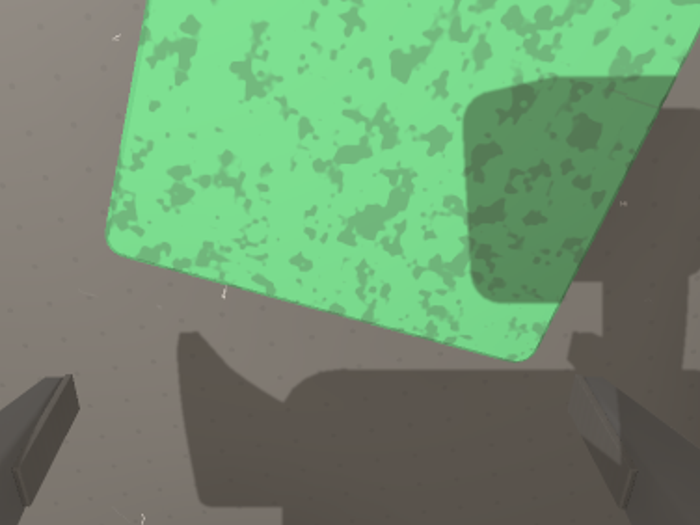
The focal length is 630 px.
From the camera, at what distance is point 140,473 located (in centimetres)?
15.8

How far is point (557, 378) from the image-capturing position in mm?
150

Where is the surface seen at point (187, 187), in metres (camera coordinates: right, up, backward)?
(-0.025, 0.011, -0.094)

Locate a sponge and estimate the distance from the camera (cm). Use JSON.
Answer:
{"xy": [408, 90], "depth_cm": 8.9}

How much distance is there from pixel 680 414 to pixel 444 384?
5.7 cm

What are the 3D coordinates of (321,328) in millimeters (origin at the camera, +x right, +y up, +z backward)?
(-7, -15, -142)

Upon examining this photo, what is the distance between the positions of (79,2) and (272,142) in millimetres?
53

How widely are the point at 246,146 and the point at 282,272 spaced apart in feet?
0.07

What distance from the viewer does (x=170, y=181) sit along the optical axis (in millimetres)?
93

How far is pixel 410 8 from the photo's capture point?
8.5 centimetres

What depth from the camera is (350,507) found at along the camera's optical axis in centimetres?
16.4

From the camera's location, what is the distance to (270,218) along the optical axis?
0.316ft

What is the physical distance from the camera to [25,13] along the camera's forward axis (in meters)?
0.11

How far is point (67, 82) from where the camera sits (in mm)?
118
